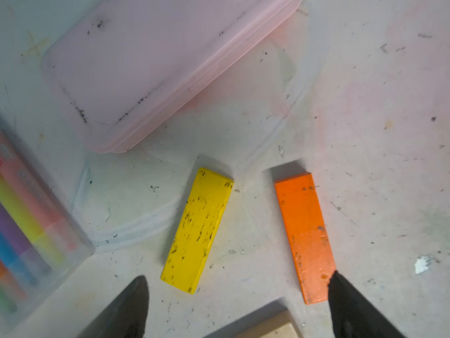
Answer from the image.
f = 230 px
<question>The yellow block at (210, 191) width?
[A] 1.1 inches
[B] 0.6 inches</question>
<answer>[A] 1.1 inches</answer>
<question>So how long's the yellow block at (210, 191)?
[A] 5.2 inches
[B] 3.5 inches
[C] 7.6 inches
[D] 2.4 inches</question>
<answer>[B] 3.5 inches</answer>
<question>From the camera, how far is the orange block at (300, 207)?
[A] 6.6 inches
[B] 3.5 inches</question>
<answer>[A] 6.6 inches</answer>
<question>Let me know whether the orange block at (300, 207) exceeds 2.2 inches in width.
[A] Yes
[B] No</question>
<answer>[B] No</answer>
